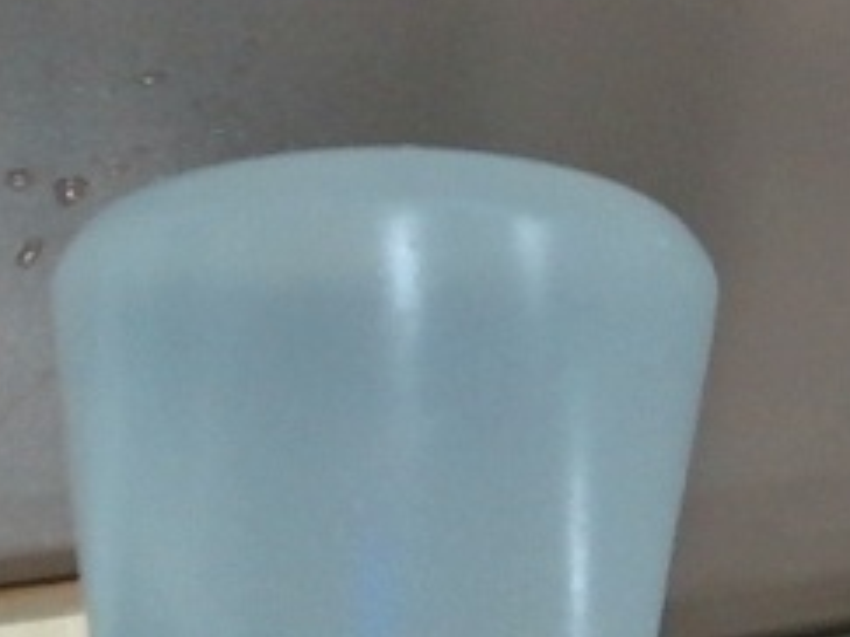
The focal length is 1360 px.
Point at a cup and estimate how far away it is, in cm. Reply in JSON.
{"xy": [386, 386], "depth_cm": 11.0}
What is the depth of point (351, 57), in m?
0.335
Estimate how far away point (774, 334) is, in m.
0.422
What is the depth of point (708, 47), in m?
0.361
